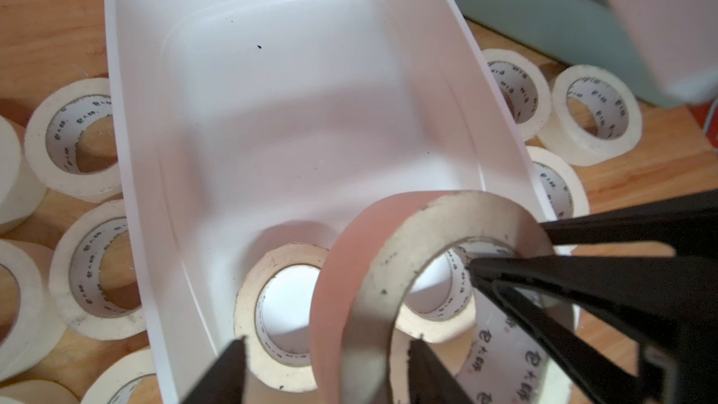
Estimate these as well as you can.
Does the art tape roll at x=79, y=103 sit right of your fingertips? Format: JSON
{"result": false}

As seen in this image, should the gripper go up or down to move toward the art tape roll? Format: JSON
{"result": "up"}

